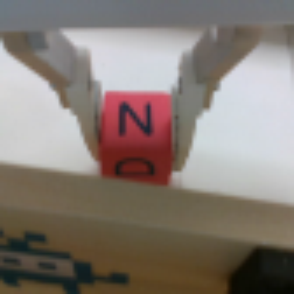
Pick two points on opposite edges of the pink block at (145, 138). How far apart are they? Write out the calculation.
True size ≈ 3.6 cm
Opposite edges: (103, 138), (169, 138)
Size in the image = 169 − 103 = 66 px
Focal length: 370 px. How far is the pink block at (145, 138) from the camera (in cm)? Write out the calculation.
Depth = focal length × true size ÷ size in the image = 370 × 3.6 ÷ 66 = 20.2 cm
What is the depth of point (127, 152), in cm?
20.0
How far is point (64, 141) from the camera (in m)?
0.218
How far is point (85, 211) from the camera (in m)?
0.120
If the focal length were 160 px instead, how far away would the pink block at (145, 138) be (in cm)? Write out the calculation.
Depth = focal length × true size ÷ size in the image = 160 × 3.6 ÷ 66 = 8.7 cm
